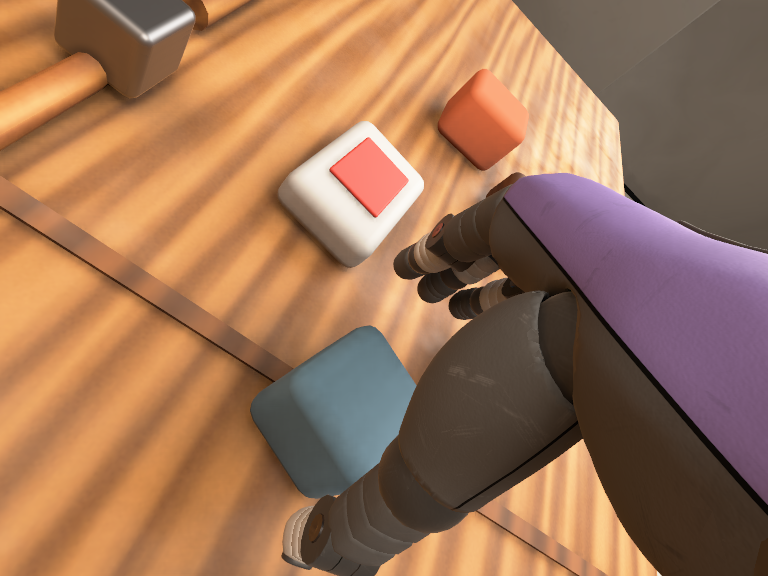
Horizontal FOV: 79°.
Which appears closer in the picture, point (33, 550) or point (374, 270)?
point (33, 550)

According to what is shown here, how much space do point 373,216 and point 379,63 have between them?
0.189 metres

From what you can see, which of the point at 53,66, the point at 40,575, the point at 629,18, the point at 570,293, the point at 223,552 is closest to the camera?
the point at 570,293

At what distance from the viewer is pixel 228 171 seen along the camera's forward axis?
23.9cm

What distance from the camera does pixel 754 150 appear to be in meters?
2.647

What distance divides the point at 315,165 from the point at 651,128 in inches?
121.58

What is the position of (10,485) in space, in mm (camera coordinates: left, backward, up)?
(114, -141, -60)

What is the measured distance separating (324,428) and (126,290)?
0.323 ft

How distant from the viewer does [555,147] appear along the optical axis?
53.0cm

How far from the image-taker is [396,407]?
17.7cm

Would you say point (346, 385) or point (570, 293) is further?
point (346, 385)

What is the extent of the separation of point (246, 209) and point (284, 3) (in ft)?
0.620

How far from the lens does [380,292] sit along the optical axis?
0.268m

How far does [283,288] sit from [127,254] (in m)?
0.070

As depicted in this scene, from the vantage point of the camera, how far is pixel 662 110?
2.640m

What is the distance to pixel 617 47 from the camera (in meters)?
1.757

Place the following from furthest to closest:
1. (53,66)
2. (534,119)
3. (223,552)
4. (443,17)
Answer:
(534,119), (443,17), (53,66), (223,552)

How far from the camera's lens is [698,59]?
95.27 inches

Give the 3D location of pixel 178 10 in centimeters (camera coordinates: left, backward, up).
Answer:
(9.1, -20.6, 12.3)

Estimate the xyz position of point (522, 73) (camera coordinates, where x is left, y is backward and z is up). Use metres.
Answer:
(-0.170, -0.568, 0.264)

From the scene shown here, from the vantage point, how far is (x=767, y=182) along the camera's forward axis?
9.016ft

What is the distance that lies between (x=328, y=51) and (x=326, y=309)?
0.209 meters

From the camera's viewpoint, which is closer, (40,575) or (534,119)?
(40,575)
